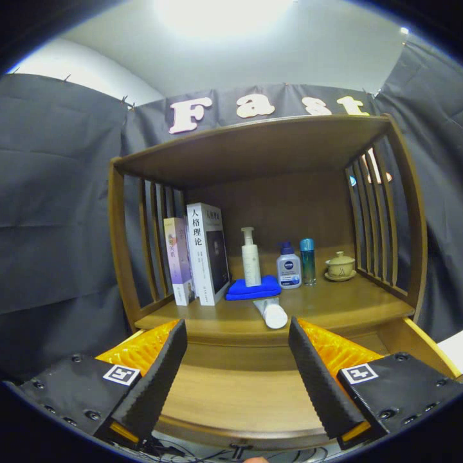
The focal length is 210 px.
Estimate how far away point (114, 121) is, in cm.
86.3
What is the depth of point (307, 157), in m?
0.470
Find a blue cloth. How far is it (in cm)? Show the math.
Pixel: (269, 290)
Edges: (227, 292), (278, 284)
Span in pixels = √((278 - 227)² + (292 - 284)²) = 52 px
Real span ≈ 12.4 cm
Depth = focal length · real span / span in pixels = 210 · 12.4 / 52 = 50.1 cm
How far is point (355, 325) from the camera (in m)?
0.270
